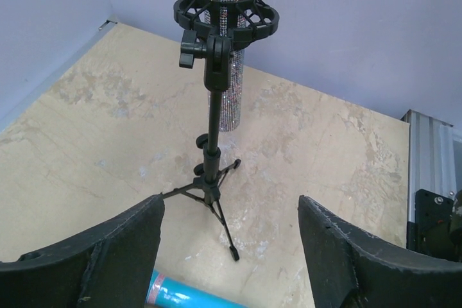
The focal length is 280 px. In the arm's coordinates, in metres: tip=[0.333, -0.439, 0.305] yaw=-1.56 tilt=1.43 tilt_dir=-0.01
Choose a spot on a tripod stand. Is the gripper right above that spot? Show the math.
Tripod stand: pixel (213, 51)
Going straight down, the gripper lands at: (217, 286)
Gap right in the image: about -0.015 m
Gap up in the image: about 0.106 m
Image right, in the arm's axes = (cos(yaw), sin(yaw)) = (cos(-1.56), sin(-1.56)) = (0.011, -1.000)
Image up, in the arm's axes = (-sin(yaw), cos(yaw)) = (1.000, 0.011)
Move = gap right * image right + gap up * image up = -0.015 * (0.011, -1.000) + 0.106 * (1.000, 0.011) = (0.106, 0.016) m
Goal = tip + move = (0.333, -0.439) + (0.106, 0.016) = (0.439, -0.423) m
Distance to move = sqrt(0.106^2 + 0.016^2) = 0.107 m
Lined up (within 0.02 m)? 0.107 >= 0.02, so no
